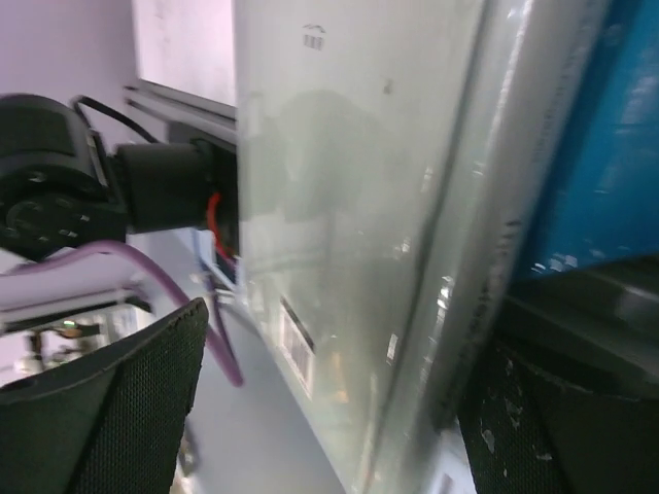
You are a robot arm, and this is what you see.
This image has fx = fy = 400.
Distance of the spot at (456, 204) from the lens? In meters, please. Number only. 0.075
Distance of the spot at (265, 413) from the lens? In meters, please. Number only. 0.310
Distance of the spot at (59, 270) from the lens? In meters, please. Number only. 0.545
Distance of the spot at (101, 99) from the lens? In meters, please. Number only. 0.516
